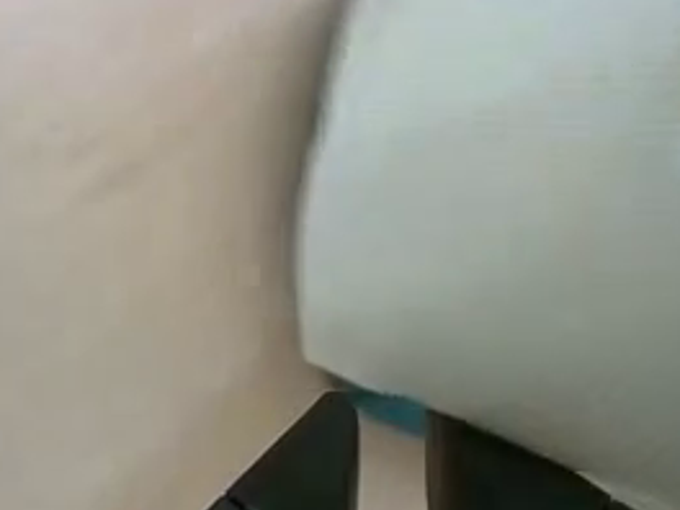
> Report the point-to-point distance between the white cloth at (585, 199) and the spot at pixel (310, 413).
Around 39 mm
> Estimate how far the spot at pixel (516, 354) lies from the spot at pixel (47, 243) in the physical scene.
Around 69 mm
> Say which is nearer to the lens: the spot at pixel (516, 354) or the spot at pixel (148, 19).
The spot at pixel (516, 354)
> Need depth of the white cloth at (585, 199) from the camera.
Around 84 mm
> How far is the spot at pixel (658, 222) from the spot at pixel (233, 243)?
Around 74 mm
> Which is nearer to us in this shot, the spot at pixel (47, 243) or the spot at pixel (658, 222)?
The spot at pixel (658, 222)
> So which is further, the spot at pixel (310, 413) or the spot at pixel (233, 243)?
The spot at pixel (233, 243)
> From the camera, how far is the spot at pixel (673, 233)?
Around 78 mm
